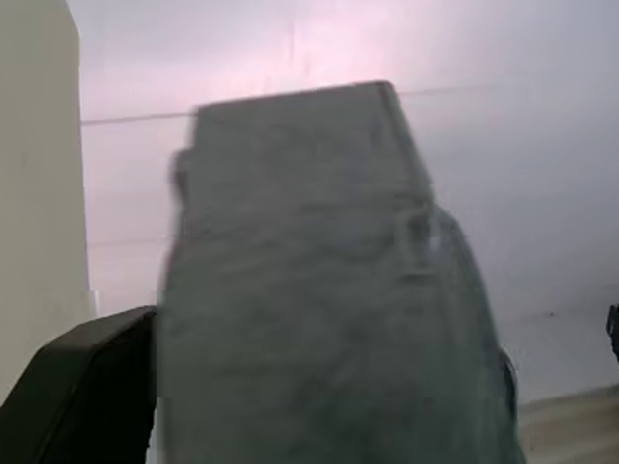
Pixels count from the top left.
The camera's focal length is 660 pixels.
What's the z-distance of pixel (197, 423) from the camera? 7.1 centimeters.
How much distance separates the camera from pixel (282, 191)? 9.4 centimeters.
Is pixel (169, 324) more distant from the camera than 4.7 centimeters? Yes.
